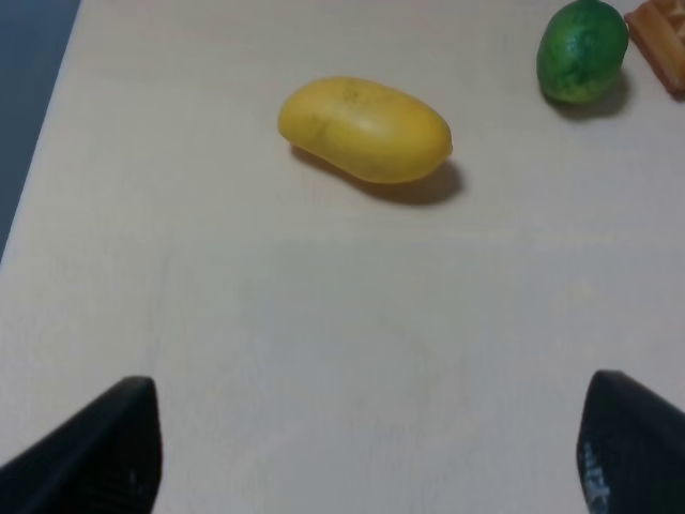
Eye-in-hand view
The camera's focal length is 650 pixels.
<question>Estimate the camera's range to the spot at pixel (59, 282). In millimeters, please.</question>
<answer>Relative to the camera, the spot at pixel (59, 282) sits at a depth of 371 mm.</answer>
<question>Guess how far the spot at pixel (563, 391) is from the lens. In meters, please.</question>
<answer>In this image, the depth of the spot at pixel (563, 391) is roughly 0.336 m.</answer>
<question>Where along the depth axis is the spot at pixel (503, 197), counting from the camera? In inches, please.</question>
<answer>The spot at pixel (503, 197) sits 16.3 in from the camera.</answer>
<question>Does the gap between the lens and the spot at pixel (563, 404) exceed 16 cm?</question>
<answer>yep</answer>
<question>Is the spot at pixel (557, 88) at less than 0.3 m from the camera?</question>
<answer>nope</answer>
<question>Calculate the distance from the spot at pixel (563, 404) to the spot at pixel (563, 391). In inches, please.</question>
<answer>The actual distance between the spot at pixel (563, 404) and the spot at pixel (563, 391) is close to 0.3 in.</answer>
